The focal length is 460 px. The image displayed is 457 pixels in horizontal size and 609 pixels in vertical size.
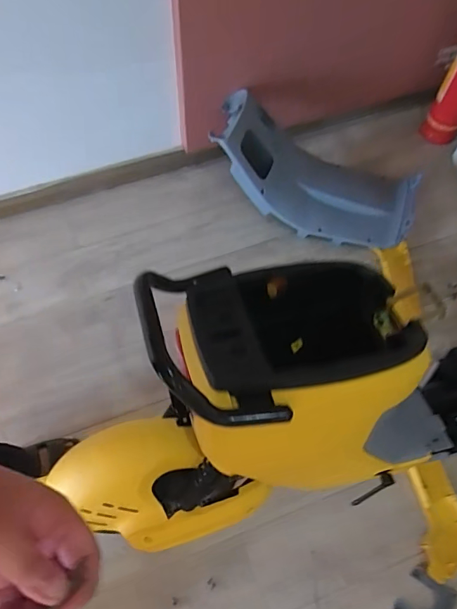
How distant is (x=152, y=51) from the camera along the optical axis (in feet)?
4.33

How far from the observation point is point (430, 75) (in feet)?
5.52

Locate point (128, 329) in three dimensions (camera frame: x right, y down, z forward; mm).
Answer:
(-297, 79, 1345)

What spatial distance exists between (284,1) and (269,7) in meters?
0.04

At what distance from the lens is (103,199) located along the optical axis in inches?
61.80

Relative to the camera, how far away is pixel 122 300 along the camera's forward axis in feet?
4.61

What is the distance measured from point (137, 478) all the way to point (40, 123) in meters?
1.09

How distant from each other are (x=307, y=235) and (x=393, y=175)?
357mm

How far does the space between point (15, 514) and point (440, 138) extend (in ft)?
6.16

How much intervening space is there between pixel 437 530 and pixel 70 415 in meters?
0.97

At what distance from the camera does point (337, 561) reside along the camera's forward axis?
1.04m

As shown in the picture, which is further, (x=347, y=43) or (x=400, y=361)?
(x=347, y=43)

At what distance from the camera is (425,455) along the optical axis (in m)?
0.90

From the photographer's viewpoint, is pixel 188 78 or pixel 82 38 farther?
pixel 188 78

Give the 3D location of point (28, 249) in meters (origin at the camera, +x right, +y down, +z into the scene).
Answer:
(-0.642, -0.172, 1.471)

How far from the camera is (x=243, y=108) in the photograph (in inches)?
55.91

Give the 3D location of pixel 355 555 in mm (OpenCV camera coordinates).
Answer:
(306, 605, 1042)

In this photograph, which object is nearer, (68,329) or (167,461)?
(167,461)

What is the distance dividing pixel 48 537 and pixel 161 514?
0.61 metres

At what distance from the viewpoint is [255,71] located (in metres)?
1.47

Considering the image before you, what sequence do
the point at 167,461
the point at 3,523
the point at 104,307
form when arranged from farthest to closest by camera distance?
the point at 104,307, the point at 167,461, the point at 3,523

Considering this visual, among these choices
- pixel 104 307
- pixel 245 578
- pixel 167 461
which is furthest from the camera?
pixel 104 307

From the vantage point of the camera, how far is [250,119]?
1.43 m
